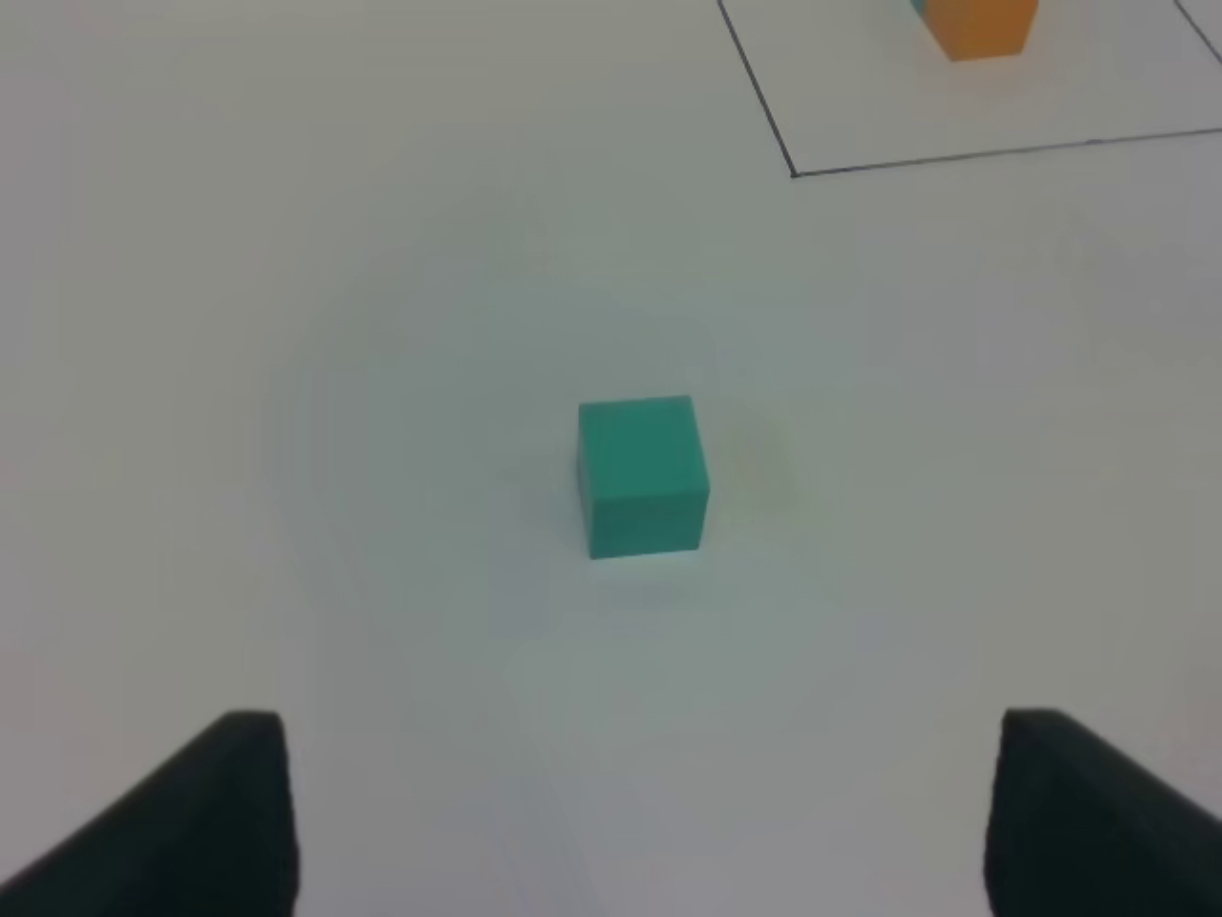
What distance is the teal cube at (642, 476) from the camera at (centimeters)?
around 38.5 cm
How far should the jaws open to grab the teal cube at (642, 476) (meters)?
around 0.042 m
